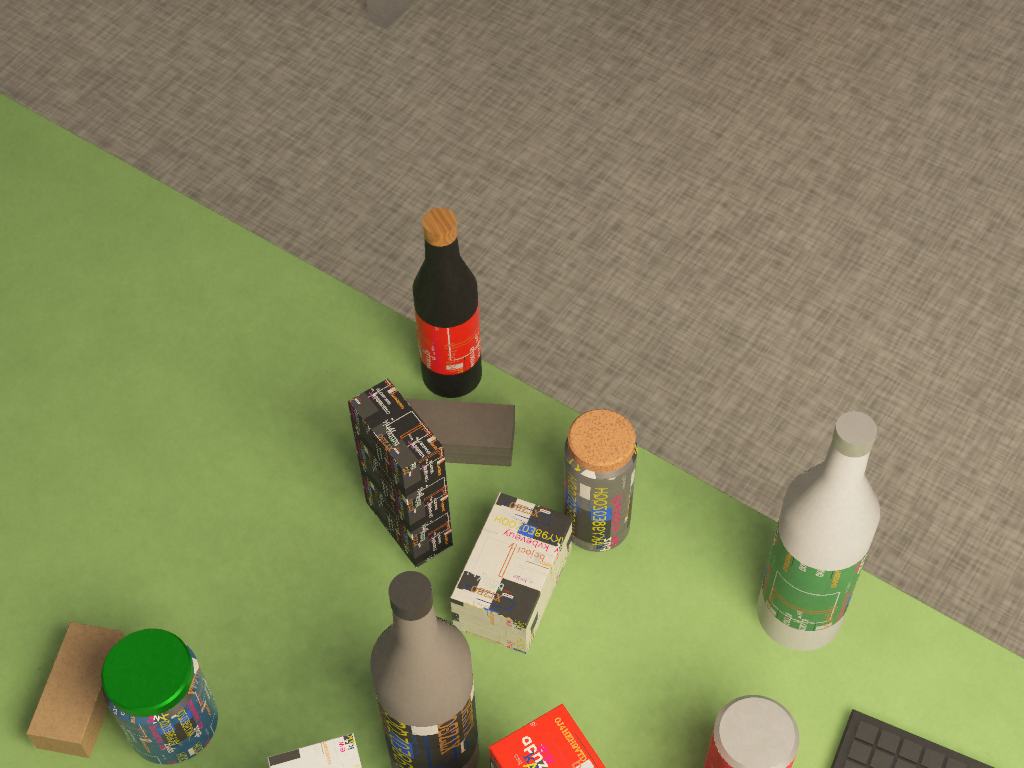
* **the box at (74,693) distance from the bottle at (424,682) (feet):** 1.2
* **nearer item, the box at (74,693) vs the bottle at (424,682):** bottle
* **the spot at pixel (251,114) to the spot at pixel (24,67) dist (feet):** 1.5
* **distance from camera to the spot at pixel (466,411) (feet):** 4.8
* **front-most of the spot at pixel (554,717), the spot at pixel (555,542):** spot at pixel (554,717)
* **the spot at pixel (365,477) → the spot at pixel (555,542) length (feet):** 0.6
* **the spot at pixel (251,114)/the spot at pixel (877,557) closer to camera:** spot at pixel (877,557)
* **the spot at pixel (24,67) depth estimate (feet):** 9.5
